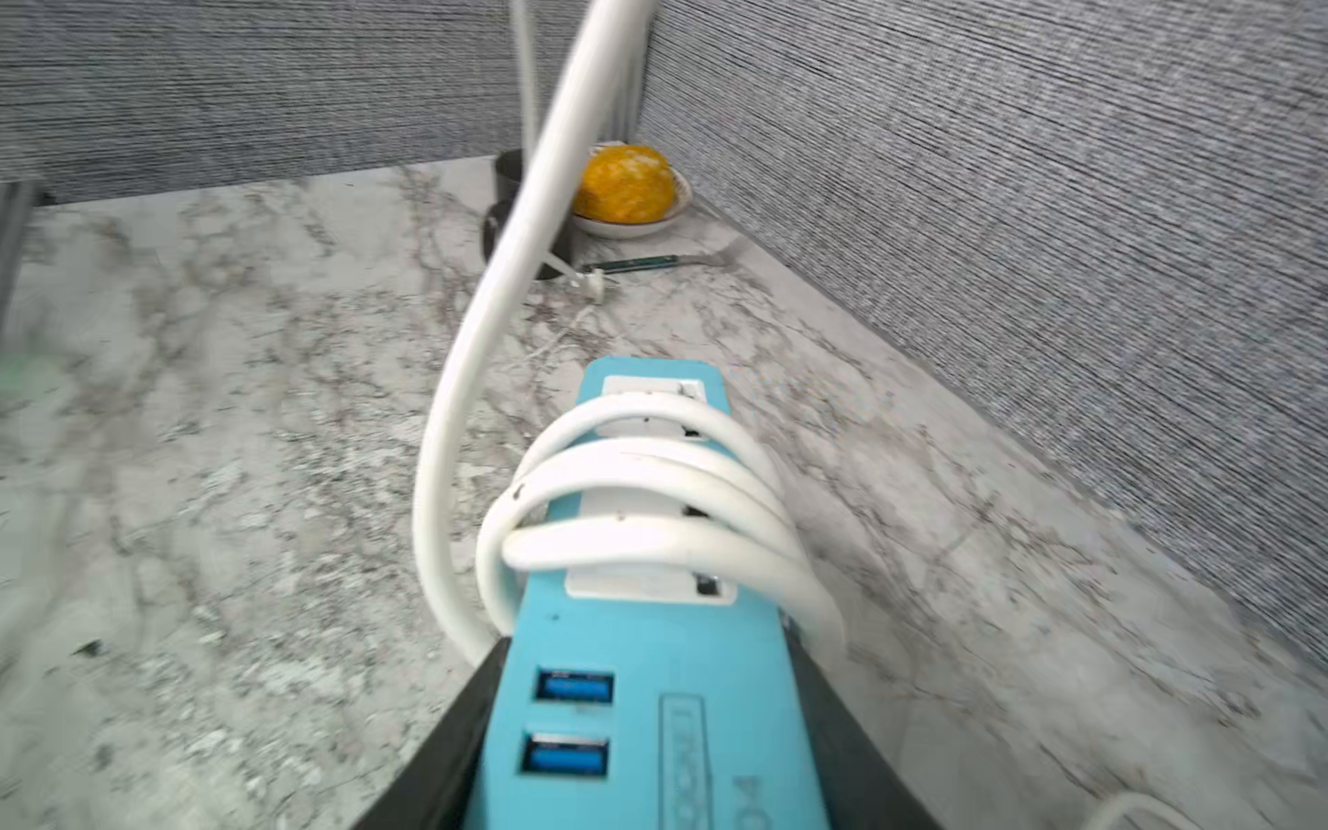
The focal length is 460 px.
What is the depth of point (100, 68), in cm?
49.4
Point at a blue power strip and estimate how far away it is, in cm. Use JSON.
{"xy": [647, 727], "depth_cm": 6.8}
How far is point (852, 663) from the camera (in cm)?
29.3
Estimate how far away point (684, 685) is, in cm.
7.4
